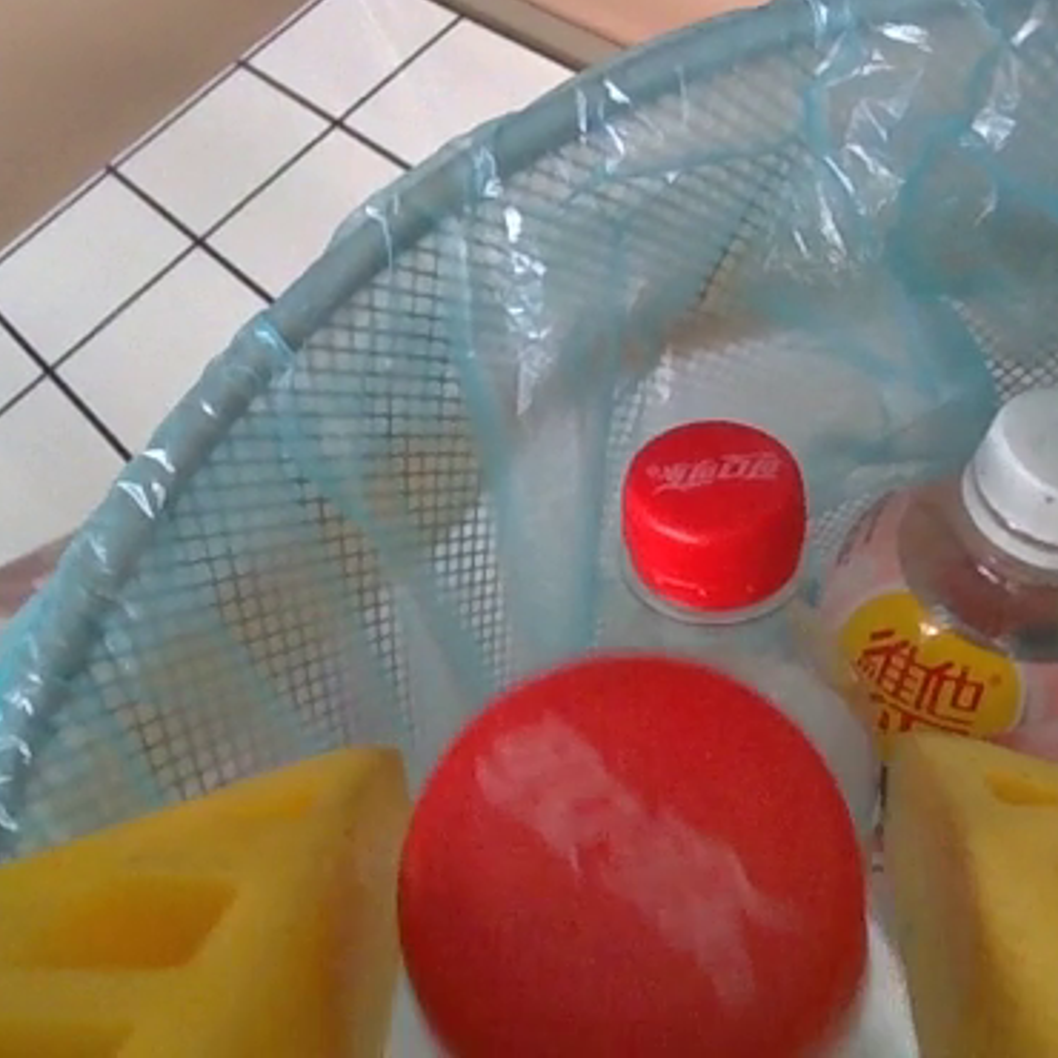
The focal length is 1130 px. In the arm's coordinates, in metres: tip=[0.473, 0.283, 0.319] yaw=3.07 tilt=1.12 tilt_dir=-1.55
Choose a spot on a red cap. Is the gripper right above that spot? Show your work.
Red cap: pixel (630, 873)
Where the gripper would land: (644, 800)
Offset right in the image ≈ 0.003 m
Offset up in the image ≈ -0.010 m
Image right, in the arm's axes = (cos(yaw), sin(yaw)) = (cos(3.07), sin(3.07)) = (-0.997, 0.072)
Image up, in the arm's axes = (-sin(yaw), cos(yaw)) = (-0.072, -0.997)
Move = offset right × image right + offset up × image up = 0.003 × (-0.997, 0.072) + (-0.010) × (-0.072, -0.997) = (-0.002, 0.010) m
New position = tip + move = (0.473, 0.283) + (-0.002, 0.010) = (0.471, 0.293) m
Distance to move = √((-0.002)² + 0.010²) = 0.010 m
Lined up (within 0.02 m)? 0.010 < 0.02, so yes
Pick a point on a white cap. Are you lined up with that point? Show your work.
White cap: pixel (1056, 478)
Where the gripper would land: (644, 800)
Offset right in the image ≈ 0.060 m
Offset up in the image ≈ 0.077 m
Image right, in the arm's axes = (cos(yaw), sin(yaw)) = (cos(3.07), sin(3.07)) = (-0.997, 0.072)
Image up, in the arm's axes = (-sin(yaw), cos(yaw)) = (-0.072, -0.997)
Move = offset right × image right + offset up × image up = 0.060 × (-0.997, 0.072) + 0.077 × (-0.072, -0.997) = (-0.065, -0.072) m
New position = tip + move = (0.473, 0.283) + (-0.065, -0.072) = (0.408, 0.211) m
Distance to move = √((-0.065)² + (-0.072)²) = 0.097 m
Lined up (within 0.02 m)? 0.097 ≥ 0.02, so no
